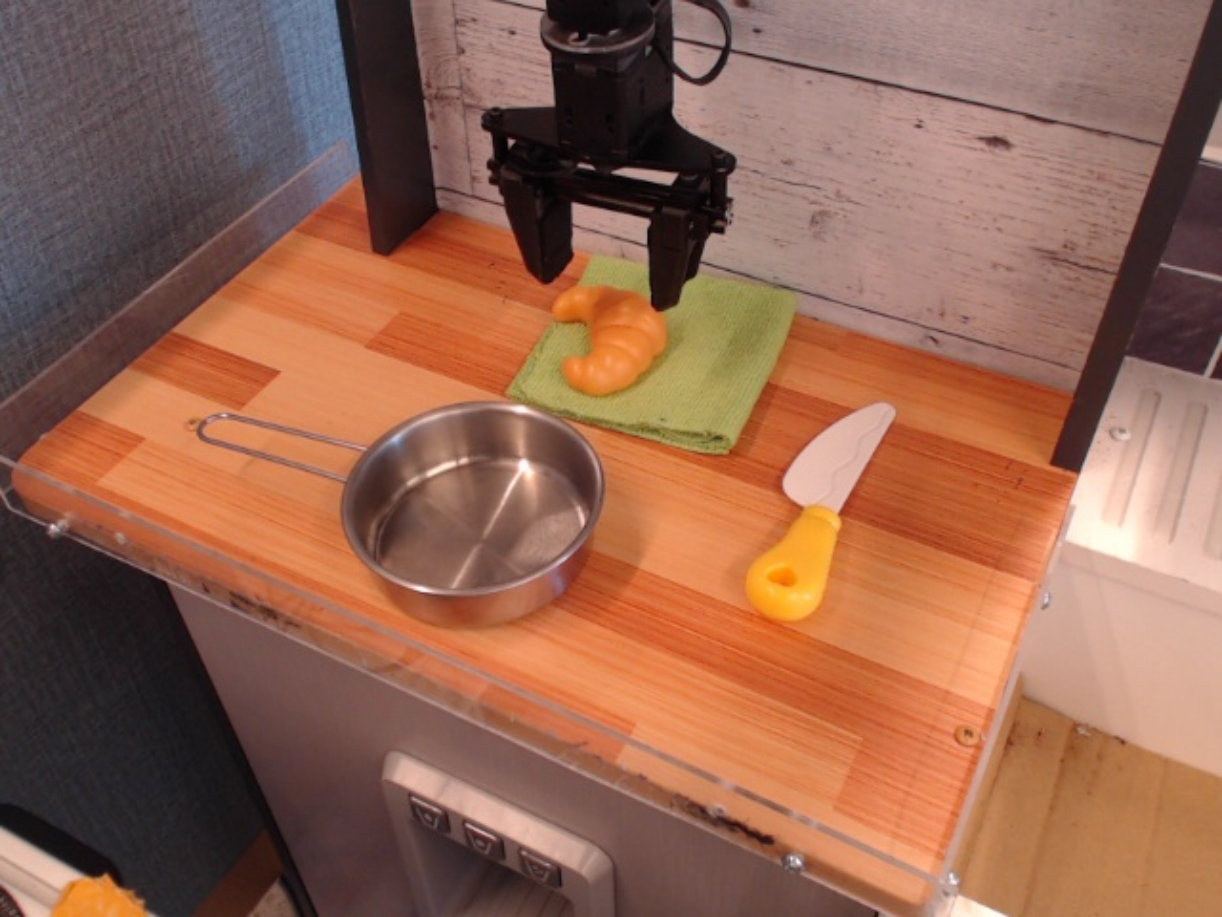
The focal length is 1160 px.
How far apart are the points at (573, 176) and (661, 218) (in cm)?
4.5
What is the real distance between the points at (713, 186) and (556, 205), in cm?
8.0
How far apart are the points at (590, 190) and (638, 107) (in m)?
0.040
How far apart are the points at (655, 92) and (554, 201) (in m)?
0.064
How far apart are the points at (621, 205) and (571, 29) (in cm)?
7.2
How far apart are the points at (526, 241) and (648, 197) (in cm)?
6.1
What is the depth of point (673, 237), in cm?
43.8
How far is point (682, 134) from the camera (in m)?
0.439
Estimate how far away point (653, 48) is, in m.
0.425
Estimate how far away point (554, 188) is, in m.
0.463
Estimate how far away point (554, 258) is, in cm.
49.1
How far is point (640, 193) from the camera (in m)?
0.445
